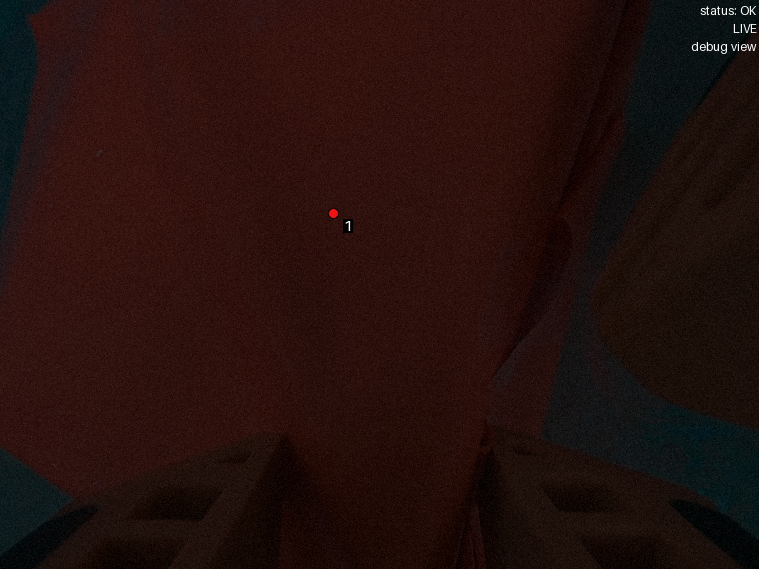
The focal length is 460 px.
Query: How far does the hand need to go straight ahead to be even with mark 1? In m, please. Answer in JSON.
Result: {"answer_m": 0.015}
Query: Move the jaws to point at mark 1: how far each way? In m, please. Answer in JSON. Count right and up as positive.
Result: {"right_m": -0.009, "up_m": 0.045}
